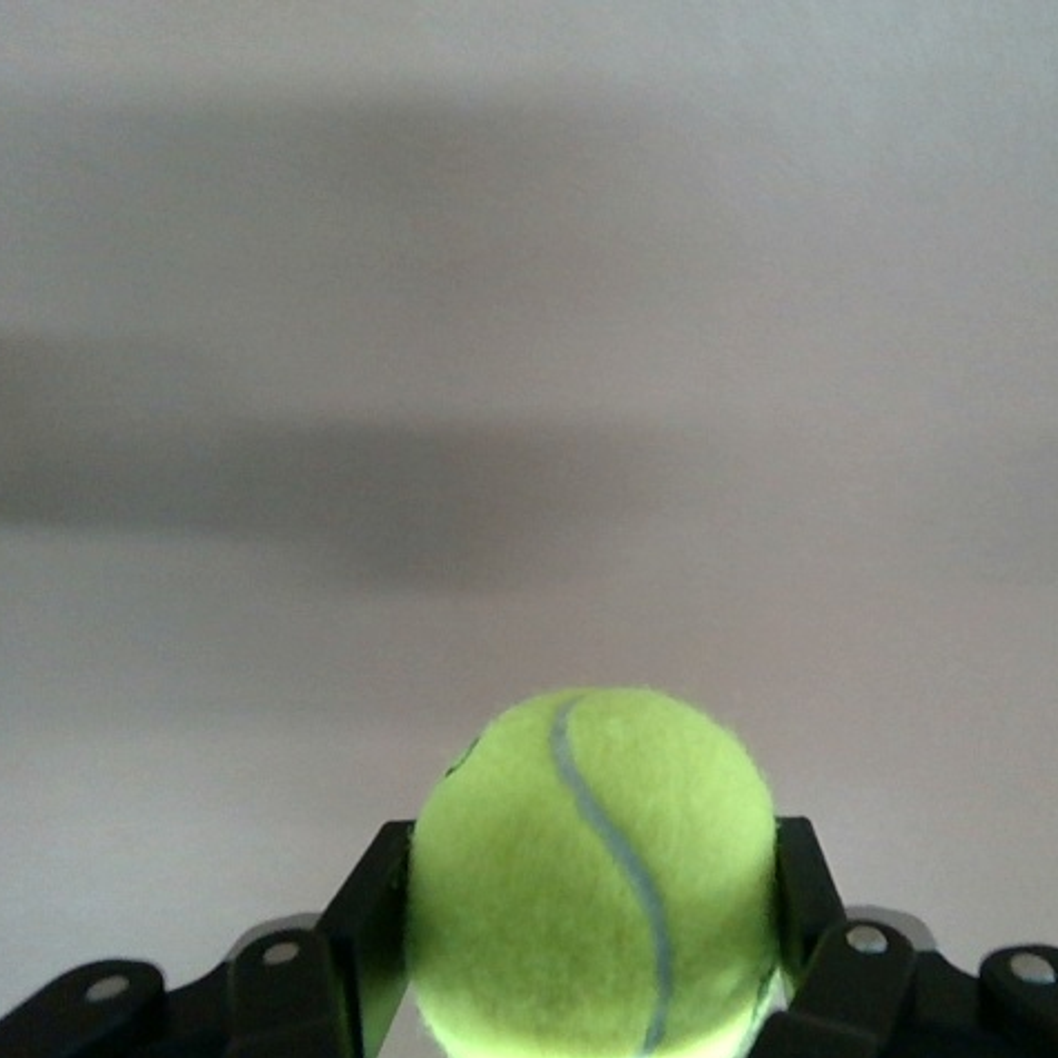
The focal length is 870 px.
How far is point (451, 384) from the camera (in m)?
0.312
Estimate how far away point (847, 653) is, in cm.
37.5
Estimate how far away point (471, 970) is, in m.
0.123
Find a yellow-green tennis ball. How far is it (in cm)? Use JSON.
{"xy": [595, 847], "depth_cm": 12.3}
